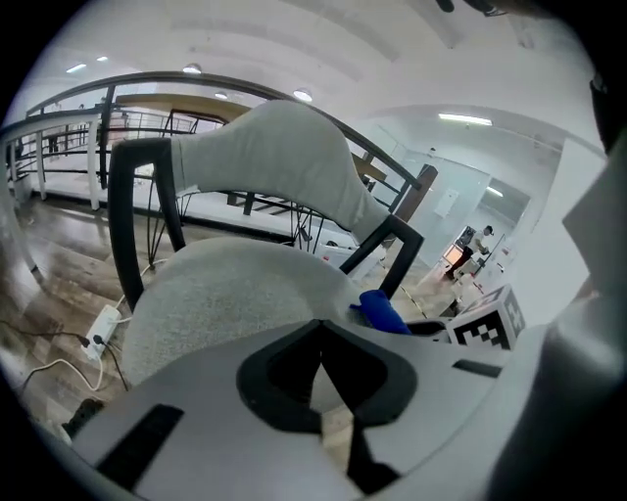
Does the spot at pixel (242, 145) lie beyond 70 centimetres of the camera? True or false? False
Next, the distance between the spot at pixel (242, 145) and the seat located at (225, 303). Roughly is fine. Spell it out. Thirty-three centimetres
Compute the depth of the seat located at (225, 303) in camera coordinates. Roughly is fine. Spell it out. Nineteen centimetres
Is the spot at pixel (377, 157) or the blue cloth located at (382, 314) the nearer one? The blue cloth located at (382, 314)
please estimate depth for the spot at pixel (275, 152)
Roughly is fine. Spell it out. Thirty-three centimetres
